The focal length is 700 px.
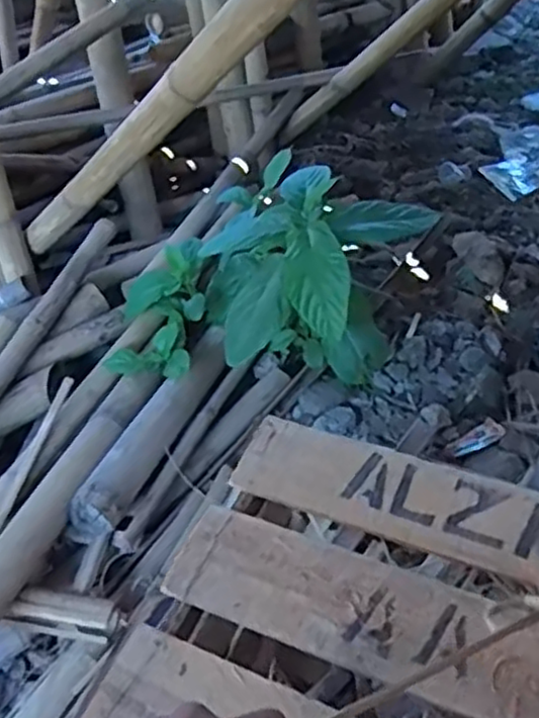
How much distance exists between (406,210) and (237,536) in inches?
30.88

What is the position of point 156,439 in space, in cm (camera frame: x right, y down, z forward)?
(-18.3, 12.7, 114.7)

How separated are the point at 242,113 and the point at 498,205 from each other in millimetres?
748

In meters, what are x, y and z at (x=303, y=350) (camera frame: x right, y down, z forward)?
(0.069, -0.020, 1.418)

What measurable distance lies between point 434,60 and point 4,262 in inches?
73.44

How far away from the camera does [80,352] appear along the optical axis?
137.0 cm

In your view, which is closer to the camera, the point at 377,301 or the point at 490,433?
the point at 490,433

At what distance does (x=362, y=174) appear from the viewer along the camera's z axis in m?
2.009

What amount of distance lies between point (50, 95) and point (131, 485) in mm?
1077

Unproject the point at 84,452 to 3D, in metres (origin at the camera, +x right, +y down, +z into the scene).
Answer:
(-0.297, 0.148, 1.142)

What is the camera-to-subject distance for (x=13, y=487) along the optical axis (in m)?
1.102

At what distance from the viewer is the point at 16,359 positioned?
1275 millimetres

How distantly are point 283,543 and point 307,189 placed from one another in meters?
0.776

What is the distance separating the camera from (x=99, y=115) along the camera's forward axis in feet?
5.534

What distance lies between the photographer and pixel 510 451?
1.210 meters

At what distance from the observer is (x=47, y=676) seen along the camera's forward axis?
0.966 metres

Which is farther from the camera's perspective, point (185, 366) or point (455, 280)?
point (455, 280)

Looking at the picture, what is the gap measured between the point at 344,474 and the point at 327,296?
0.539 m

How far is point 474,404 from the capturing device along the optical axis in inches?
52.55

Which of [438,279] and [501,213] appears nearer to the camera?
[438,279]

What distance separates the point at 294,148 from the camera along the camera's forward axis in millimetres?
2105

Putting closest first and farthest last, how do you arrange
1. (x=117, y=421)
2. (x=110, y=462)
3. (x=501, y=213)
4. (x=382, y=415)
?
(x=110, y=462) < (x=117, y=421) < (x=382, y=415) < (x=501, y=213)

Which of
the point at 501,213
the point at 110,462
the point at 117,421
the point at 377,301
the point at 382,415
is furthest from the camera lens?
the point at 501,213
